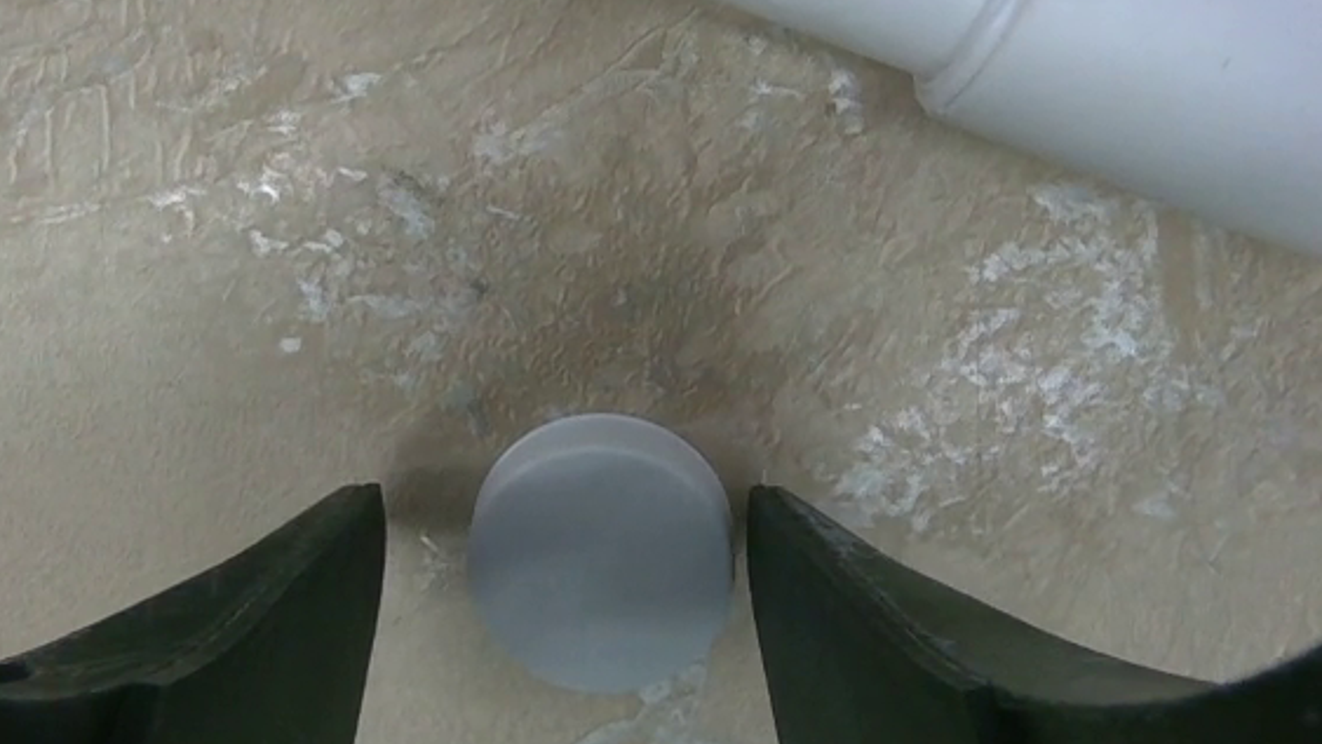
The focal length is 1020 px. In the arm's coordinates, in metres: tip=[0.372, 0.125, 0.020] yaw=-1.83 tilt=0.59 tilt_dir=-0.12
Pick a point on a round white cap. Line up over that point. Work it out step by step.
Round white cap: pixel (602, 550)
Going straight down, the gripper lands at: (562, 489)
Gap right in the image ≈ 0.006 m
Gap up in the image ≈ -0.007 m
Image right, in the arm's axes = (cos(yaw), sin(yaw)) = (cos(-1.83), sin(-1.83)) = (-0.256, -0.967)
Image up, in the arm's axes = (-sin(yaw), cos(yaw)) = (0.967, -0.256)
Move = gap right × image right + gap up × image up = 0.006 × (-0.256, -0.967) + (-0.007) × (0.967, -0.256) = (-0.008, -0.004) m
Goal = tip + move = (0.372, 0.125) + (-0.008, -0.004) = (0.364, 0.121) m
Distance to move = √((-0.008)² + (-0.004)²) = 0.009 m
Already lined up (within 0.02 m)? 0.009 < 0.02, so yes
